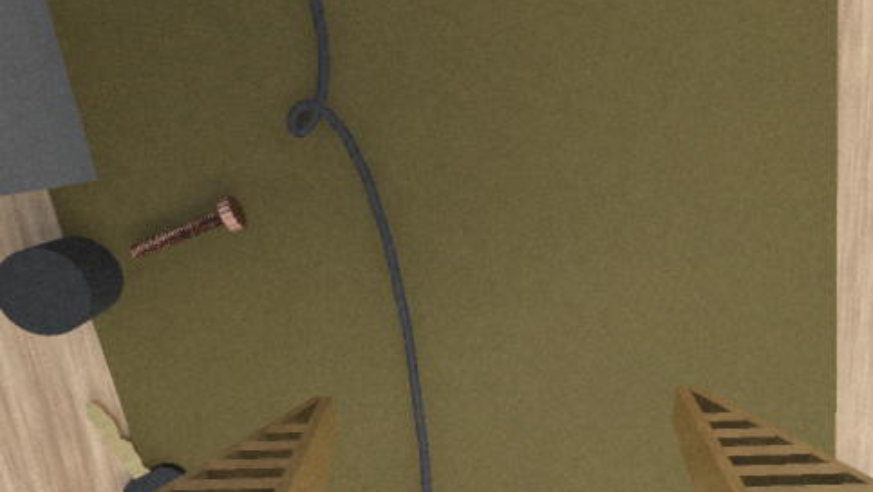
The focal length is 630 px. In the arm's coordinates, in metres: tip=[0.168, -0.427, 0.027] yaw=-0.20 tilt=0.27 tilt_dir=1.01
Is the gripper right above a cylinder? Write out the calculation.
Cylinder: pixel (58, 284)
Spot straight below the gripper: (473, 287)
Error right in the picture ≈ -0.127 m
Error up in the picture ≈ 0.014 m
Picture right, in the arm's axes = (cos(yaw), sin(yaw)) = (cos(-0.20), sin(-0.20)) = (0.980, -0.199)
Picture up, in the arm's axes = (-sin(yaw), cos(yaw)) = (0.199, 0.980)
Move = error right × picture right + error up × picture up = -0.127 × (0.980, -0.199) + 0.014 × (0.199, 0.980) = (-0.122, 0.039) m
New position = tip + move = (0.168, -0.427) + (-0.122, 0.039) = (0.046, -0.388) m
Distance to move = √((-0.122)² + 0.039²) = 0.128 m
Lined up (within 0.02 m)? 0.128 ≥ 0.02, so no
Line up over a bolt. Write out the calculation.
Bolt: pixel (196, 227)
Spot straight below the gripper: (473, 287)
Error right in the picture ≈ -0.089 m
Error up in the picture ≈ 0.028 m
Picture right, in the arm's axes = (cos(yaw), sin(yaw)) = (cos(-0.20), sin(-0.20)) = (0.980, -0.199)
Picture up, in the arm's axes = (-sin(yaw), cos(yaw)) = (0.199, 0.980)
Move = error right × picture right + error up × picture up = -0.089 × (0.980, -0.199) + 0.028 × (0.199, 0.980) = (-0.082, 0.045) m
New position = tip + move = (0.168, -0.427) + (-0.082, 0.045) = (0.086, -0.382) m
Distance to move = √((-0.082)² + 0.045²) = 0.094 m
Lined up to begin with (within 0.02 m)? 0.094 ≥ 0.02, so no
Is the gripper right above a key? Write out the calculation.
Key: pixel (131, 456)
Spot straight below the gripper: (473, 287)
Error right in the picture ≈ -0.126 m
Error up in the picture ≈ -0.056 m
Picture right, in the arm's axes = (cos(yaw), sin(yaw)) = (cos(-0.20), sin(-0.20)) = (0.980, -0.199)
Picture up, in the arm's axes = (-sin(yaw), cos(yaw)) = (0.199, 0.980)
Move = error right × picture right + error up × picture up = -0.126 × (0.980, -0.199) + (-0.056) × (0.199, 0.980) = (-0.135, -0.030) m
New position = tip + move = (0.168, -0.427) + (-0.135, -0.030) = (0.033, -0.457) m
Distance to move = √((-0.135)² + (-0.030)²) = 0.138 m
Lined up (within 0.02 m)? 0.138 ≥ 0.02, so no
